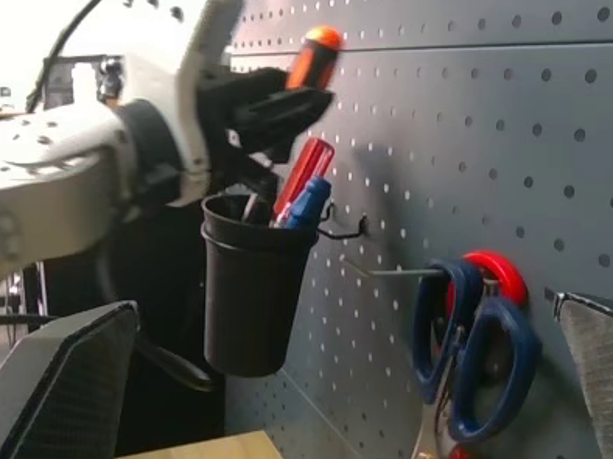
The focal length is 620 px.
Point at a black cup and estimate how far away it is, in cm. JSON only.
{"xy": [255, 263], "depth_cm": 40.1}
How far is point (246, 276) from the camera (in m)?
0.405
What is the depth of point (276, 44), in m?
0.545
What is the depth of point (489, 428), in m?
0.290
